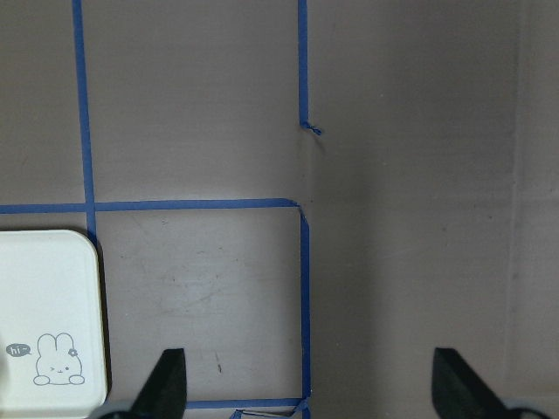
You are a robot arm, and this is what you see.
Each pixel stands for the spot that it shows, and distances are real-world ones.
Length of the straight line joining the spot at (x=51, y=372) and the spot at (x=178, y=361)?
43.3 centimetres.
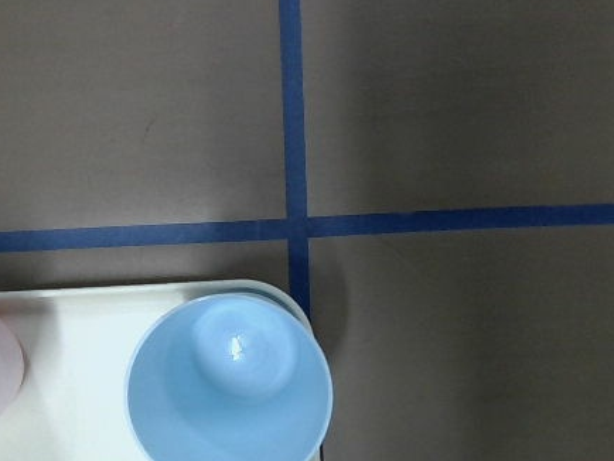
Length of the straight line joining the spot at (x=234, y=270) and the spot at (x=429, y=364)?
10.6 centimetres.
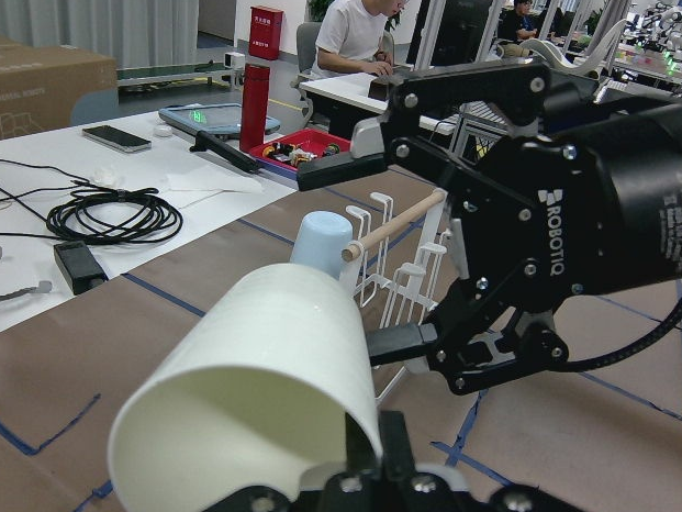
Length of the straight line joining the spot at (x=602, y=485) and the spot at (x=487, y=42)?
158.2 centimetres.
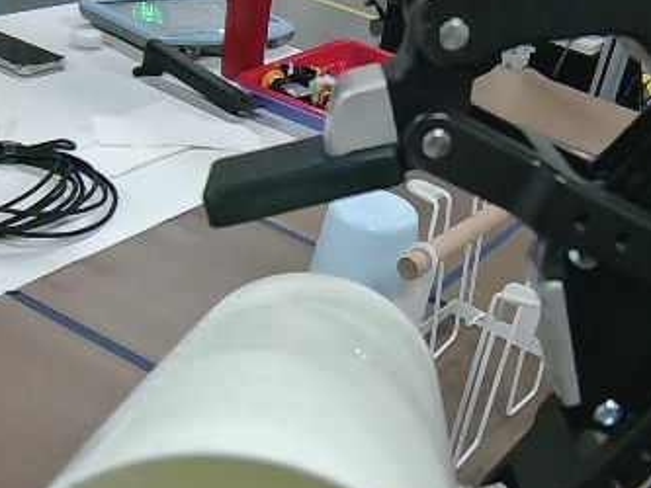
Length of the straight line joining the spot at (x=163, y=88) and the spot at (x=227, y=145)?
18.6 centimetres.
